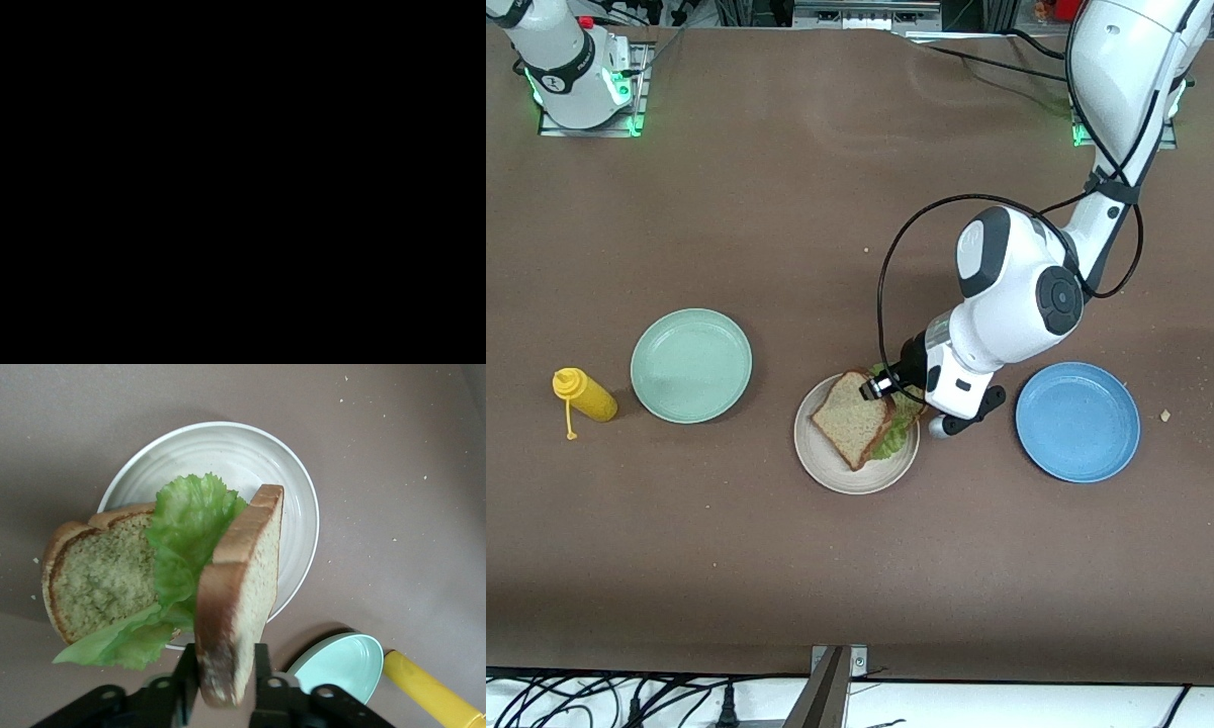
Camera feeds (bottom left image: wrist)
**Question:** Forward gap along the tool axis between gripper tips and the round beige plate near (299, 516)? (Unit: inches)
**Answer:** About 5.3 in.

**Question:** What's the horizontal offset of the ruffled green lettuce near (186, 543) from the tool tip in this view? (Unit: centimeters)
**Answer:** Left by 2.6 cm.

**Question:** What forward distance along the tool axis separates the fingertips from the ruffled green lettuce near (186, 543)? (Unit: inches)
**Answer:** About 0.9 in.

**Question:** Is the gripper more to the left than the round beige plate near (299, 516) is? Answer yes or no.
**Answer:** Yes.

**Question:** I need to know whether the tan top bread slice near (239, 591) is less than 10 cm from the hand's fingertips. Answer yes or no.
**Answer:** Yes.

